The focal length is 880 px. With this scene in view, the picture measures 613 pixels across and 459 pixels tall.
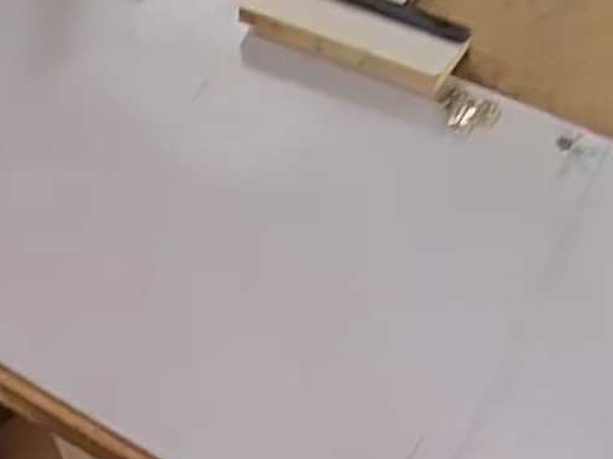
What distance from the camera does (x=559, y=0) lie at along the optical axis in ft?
3.33

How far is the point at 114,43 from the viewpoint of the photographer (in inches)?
35.45

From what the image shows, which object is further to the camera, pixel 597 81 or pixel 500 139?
pixel 597 81

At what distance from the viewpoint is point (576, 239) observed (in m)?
0.79

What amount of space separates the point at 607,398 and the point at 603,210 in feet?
0.55

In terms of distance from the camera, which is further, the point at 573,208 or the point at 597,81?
the point at 597,81

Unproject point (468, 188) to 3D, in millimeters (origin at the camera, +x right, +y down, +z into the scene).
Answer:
(153, -39, 832)

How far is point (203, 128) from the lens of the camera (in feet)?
2.88

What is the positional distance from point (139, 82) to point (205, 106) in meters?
0.07

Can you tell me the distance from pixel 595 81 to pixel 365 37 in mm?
260

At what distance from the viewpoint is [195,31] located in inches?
35.33

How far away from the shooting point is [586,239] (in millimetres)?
790

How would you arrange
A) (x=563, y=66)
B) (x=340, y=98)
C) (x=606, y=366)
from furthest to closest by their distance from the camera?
(x=563, y=66) → (x=340, y=98) → (x=606, y=366)

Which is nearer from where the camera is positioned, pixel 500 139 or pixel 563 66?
pixel 500 139

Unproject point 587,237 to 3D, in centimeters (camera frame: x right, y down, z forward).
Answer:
(25.1, 0.7, 79.0)

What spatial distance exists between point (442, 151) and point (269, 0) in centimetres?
24.3

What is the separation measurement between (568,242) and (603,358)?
108 mm

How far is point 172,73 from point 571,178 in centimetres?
40.0

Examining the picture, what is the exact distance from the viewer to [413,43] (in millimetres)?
881

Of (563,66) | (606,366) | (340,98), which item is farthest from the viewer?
(563,66)

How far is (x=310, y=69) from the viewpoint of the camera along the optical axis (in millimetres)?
873

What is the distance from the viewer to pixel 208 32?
896 mm

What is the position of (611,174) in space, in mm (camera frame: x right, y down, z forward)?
(277, -50, 802)
